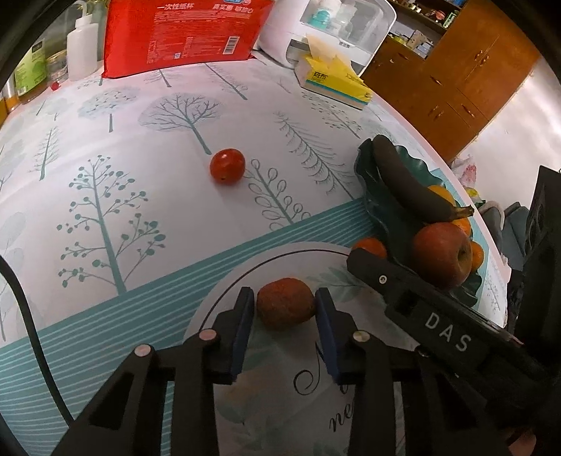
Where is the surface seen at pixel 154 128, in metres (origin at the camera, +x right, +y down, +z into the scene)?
(-0.122, -0.099, 0.173)

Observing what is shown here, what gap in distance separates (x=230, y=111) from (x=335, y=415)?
0.299 m

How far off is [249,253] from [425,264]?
14.5 cm

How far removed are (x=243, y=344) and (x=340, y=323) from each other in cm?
4.3

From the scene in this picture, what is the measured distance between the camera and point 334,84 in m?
0.326

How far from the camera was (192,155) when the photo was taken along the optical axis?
170 mm

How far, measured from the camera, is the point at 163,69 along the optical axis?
24.5 cm

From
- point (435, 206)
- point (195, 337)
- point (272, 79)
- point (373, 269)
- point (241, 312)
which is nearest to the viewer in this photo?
point (195, 337)

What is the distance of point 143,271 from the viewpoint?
0.367 ft

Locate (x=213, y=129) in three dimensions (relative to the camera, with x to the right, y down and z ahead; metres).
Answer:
(-0.066, -0.098, 0.196)

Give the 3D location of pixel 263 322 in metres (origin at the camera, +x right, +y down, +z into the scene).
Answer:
(-0.009, 0.052, 0.112)

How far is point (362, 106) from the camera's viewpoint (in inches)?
14.48

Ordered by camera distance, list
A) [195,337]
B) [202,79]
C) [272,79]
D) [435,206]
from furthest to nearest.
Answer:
[272,79]
[202,79]
[435,206]
[195,337]

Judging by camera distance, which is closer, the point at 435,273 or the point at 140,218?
the point at 140,218

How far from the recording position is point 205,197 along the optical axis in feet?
0.503

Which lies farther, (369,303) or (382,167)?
(382,167)

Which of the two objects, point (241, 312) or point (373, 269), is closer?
point (241, 312)

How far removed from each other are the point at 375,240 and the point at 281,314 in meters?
0.096

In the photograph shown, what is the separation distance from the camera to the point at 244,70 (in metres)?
0.309

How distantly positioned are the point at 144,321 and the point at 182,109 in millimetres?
213

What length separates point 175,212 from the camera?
5.47 inches

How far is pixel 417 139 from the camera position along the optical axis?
0.444 meters

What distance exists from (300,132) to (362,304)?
197 mm
